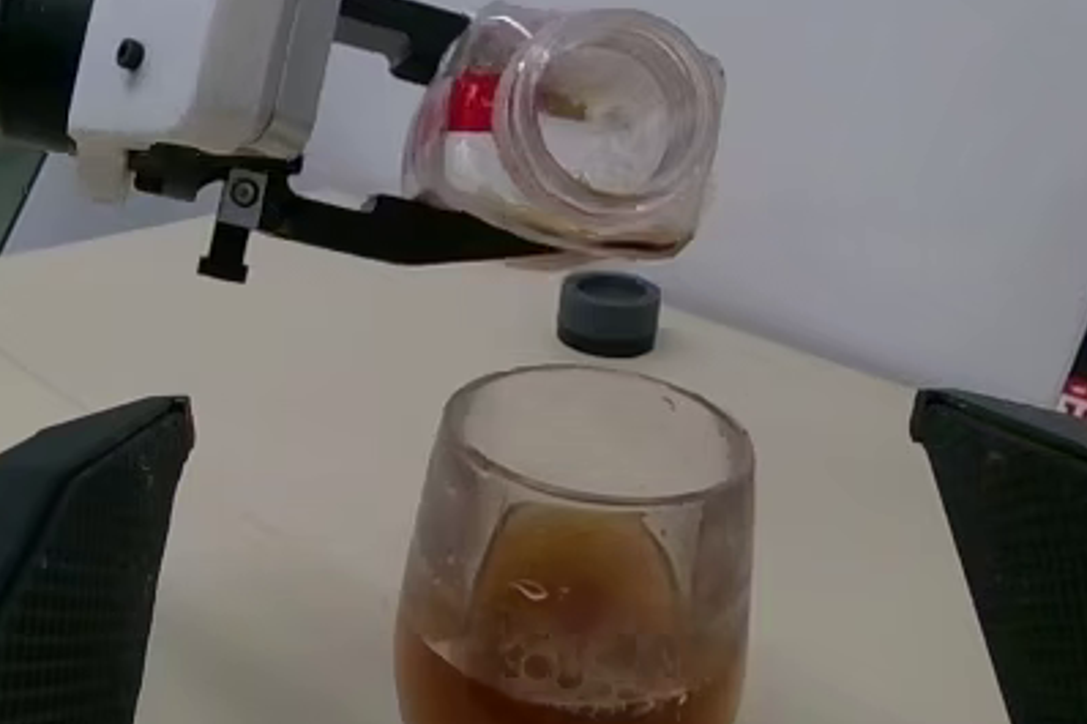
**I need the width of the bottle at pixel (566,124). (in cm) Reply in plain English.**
Something like 5.6 cm.

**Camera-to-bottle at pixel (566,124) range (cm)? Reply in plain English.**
19.7 cm.

